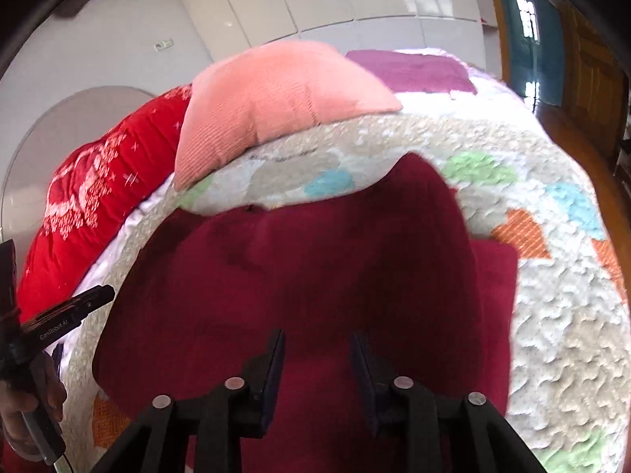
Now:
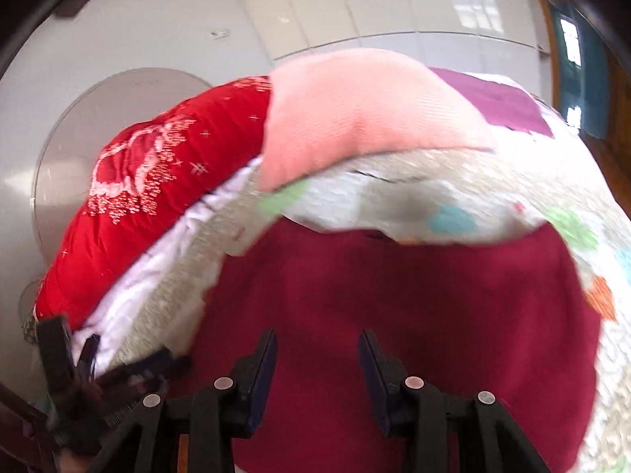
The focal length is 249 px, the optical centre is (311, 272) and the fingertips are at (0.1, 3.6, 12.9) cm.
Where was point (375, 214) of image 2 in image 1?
[262, 191]
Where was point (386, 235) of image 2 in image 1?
[260, 206]
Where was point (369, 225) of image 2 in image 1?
[252, 202]
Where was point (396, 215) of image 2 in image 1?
[279, 189]
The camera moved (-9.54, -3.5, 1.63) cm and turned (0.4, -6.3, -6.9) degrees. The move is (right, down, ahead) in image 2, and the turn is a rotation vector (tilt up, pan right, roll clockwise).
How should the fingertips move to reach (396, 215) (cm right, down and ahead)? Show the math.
In image 1: (279, 189)
Lens distortion: too large to triangulate
Depth by eye ≈ 27.6 cm
Right of the camera ≈ 10.0 cm
Down from the camera ≈ -6.7 cm
Offset = (right, down, depth) − fingertips = (10.0, -6.7, 27.6) − (0.1, 3.6, 12.9) = (9.9, -10.3, 14.7) cm
Would the fingertips close on that exact spot? no
